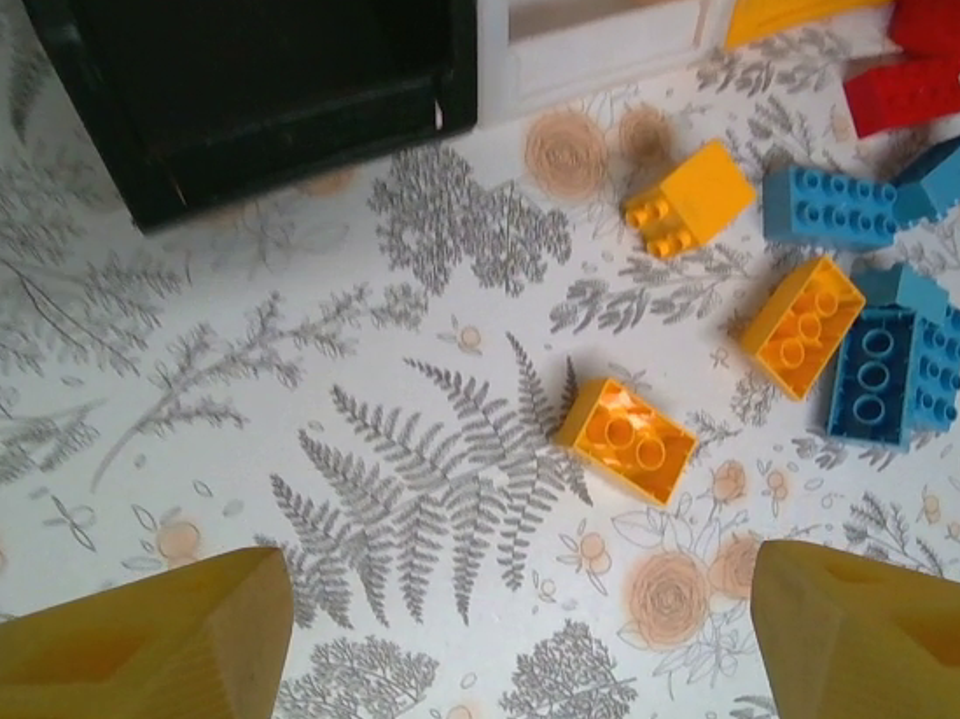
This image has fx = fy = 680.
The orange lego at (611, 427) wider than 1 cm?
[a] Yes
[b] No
a
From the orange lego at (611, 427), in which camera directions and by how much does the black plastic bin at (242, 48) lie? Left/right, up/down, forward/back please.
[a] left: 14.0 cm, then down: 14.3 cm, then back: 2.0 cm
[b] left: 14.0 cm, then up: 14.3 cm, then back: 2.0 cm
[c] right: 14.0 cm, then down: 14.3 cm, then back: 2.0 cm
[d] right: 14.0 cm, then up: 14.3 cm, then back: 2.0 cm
b
